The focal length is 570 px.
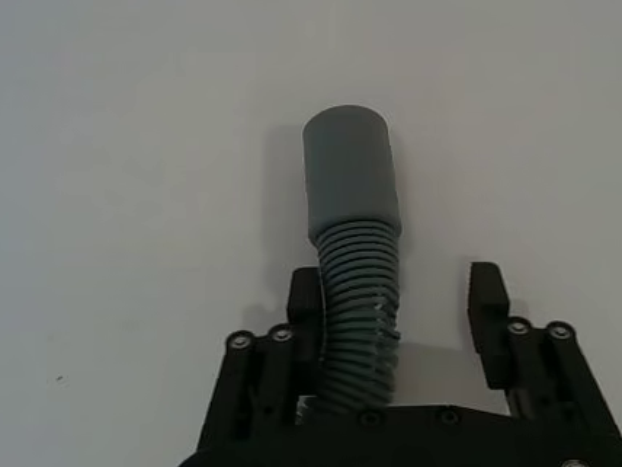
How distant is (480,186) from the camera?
0.588 feet

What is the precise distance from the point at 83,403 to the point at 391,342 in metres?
0.09

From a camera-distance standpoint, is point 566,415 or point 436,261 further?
point 436,261

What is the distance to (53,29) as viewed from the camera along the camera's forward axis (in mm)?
227

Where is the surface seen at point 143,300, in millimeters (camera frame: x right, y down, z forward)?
(-51, 21, 184)

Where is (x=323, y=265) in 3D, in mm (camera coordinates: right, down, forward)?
(4, 9, 170)

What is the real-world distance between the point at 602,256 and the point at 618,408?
0.04 metres

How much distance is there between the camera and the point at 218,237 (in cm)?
18.7

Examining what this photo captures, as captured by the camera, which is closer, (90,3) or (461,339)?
(461,339)

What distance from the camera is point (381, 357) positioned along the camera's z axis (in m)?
0.16

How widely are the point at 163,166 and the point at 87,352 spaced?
2.51 inches

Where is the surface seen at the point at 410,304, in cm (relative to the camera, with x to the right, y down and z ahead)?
(3.0, 2.1, 17.0)

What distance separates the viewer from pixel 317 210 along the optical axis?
0.17m

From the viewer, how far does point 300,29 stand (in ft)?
0.69

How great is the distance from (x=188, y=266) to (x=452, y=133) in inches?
3.80

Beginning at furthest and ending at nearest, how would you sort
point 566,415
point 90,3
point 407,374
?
point 90,3 → point 407,374 → point 566,415

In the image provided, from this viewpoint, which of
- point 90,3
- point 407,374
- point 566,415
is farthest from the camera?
point 90,3

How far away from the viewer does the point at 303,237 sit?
7.19 inches

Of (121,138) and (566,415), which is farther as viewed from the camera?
(121,138)

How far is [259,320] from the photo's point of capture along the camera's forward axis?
176 mm

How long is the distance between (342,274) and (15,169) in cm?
12.3

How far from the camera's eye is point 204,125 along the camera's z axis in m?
0.20

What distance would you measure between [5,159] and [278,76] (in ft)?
0.33
